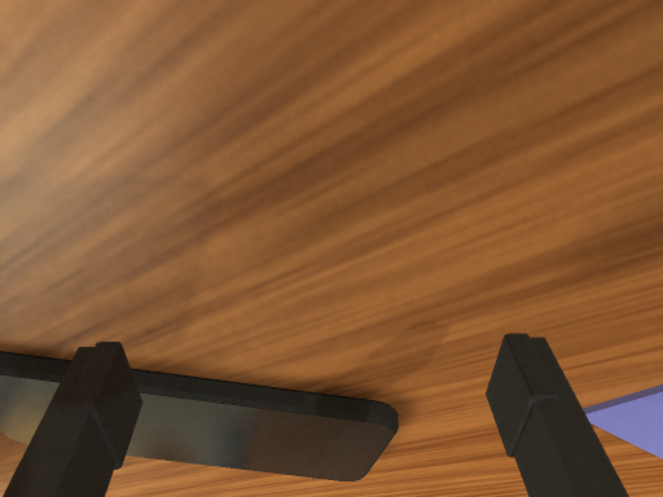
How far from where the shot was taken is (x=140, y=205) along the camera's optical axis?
106mm

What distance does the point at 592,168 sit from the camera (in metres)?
0.090

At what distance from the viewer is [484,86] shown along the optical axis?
7.9 cm

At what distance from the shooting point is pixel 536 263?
11.1 cm

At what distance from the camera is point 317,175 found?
3.77 inches

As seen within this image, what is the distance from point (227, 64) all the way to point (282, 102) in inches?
0.44

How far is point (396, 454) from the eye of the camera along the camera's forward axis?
21.6cm

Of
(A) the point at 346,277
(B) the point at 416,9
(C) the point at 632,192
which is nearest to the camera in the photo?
(B) the point at 416,9

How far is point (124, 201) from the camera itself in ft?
0.345

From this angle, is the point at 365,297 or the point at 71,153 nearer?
the point at 71,153

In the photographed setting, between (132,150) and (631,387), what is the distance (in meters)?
0.160

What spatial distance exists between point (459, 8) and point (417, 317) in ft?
0.269

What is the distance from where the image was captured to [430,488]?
0.824 feet

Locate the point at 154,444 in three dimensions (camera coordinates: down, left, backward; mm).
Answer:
(83, 75, -203)

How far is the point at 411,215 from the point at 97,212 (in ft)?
0.230

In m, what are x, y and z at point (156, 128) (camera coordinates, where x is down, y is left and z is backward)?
(-0.022, 0.033, -0.090)

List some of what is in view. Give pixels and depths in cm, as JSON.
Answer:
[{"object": "phone", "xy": [219, 421], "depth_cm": 17.8}]

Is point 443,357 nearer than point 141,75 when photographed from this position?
No
